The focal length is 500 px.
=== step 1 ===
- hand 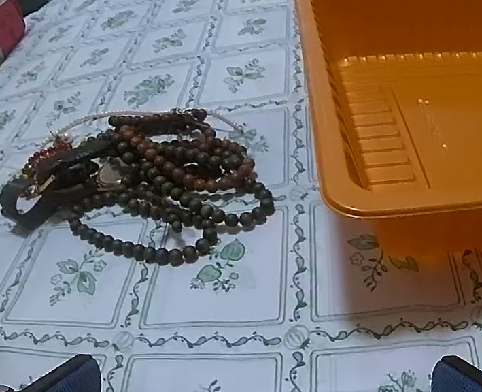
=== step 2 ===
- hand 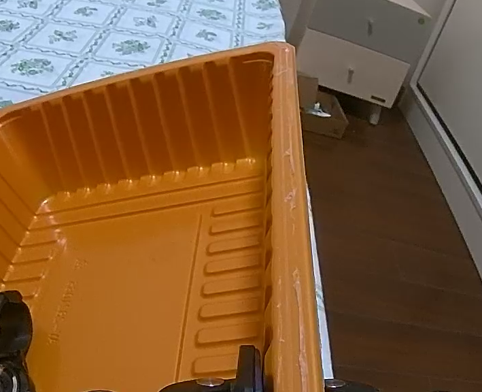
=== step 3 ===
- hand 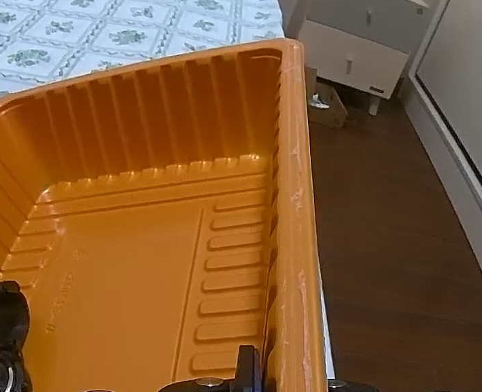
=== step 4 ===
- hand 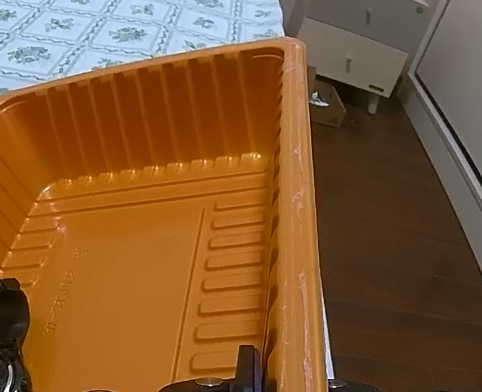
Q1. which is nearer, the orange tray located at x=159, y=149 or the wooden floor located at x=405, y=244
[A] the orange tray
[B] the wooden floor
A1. [A] the orange tray

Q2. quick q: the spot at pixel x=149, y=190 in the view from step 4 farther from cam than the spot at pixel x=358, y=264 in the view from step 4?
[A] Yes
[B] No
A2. [B] No

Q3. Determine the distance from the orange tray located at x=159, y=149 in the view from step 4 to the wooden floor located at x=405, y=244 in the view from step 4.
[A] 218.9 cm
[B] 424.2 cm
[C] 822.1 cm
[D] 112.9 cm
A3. [D] 112.9 cm

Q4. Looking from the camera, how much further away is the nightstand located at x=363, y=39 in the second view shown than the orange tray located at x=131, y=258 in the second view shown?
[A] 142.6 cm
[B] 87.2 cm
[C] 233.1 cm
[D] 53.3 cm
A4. [A] 142.6 cm

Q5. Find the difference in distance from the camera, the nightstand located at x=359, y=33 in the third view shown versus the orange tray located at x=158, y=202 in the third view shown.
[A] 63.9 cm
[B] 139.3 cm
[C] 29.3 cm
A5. [B] 139.3 cm

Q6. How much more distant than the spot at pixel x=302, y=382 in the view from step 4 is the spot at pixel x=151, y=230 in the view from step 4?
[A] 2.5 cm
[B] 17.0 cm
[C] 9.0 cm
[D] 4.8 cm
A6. [B] 17.0 cm

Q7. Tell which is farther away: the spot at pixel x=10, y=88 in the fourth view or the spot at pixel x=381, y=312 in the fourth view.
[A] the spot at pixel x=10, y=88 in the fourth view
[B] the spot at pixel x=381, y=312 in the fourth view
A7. [B] the spot at pixel x=381, y=312 in the fourth view

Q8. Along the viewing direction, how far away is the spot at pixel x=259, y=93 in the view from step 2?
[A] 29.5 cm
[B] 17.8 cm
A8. [A] 29.5 cm

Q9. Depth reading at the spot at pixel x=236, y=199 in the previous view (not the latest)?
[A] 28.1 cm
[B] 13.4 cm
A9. [A] 28.1 cm

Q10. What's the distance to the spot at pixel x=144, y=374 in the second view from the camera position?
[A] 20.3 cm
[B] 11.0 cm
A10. [A] 20.3 cm

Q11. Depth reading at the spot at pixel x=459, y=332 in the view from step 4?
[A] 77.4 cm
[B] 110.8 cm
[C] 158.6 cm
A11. [B] 110.8 cm

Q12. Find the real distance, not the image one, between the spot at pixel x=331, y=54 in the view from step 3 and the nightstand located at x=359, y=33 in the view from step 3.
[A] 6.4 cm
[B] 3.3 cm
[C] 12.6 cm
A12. [C] 12.6 cm

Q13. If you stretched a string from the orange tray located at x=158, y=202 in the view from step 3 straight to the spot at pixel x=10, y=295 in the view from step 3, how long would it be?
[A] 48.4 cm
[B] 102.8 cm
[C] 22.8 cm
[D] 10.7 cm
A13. [D] 10.7 cm

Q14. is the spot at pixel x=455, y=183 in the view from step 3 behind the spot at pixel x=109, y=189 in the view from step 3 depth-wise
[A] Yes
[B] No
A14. [A] Yes

